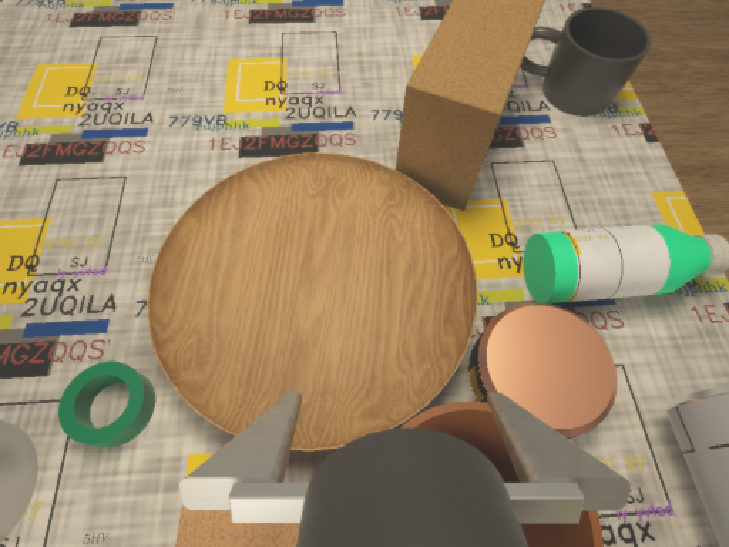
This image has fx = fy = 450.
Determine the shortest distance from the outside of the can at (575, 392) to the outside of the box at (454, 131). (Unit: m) Approx. 0.097 meters.
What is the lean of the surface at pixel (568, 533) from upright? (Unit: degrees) Approx. 4°.
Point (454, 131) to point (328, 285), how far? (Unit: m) Approx. 0.139 meters.
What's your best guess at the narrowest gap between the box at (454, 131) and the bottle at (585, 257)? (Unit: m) Approx. 0.055 meters.
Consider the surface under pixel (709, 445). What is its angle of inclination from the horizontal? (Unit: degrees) Approx. 75°.
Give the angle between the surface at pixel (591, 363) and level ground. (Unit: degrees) Approx. 0°.
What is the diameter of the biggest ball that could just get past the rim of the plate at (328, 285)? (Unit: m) Approx. 0.217 meters.
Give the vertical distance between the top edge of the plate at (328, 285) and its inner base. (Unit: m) Approx. 0.027 meters.
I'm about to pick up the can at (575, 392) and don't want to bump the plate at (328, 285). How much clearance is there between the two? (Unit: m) Approx. 0.006 meters.
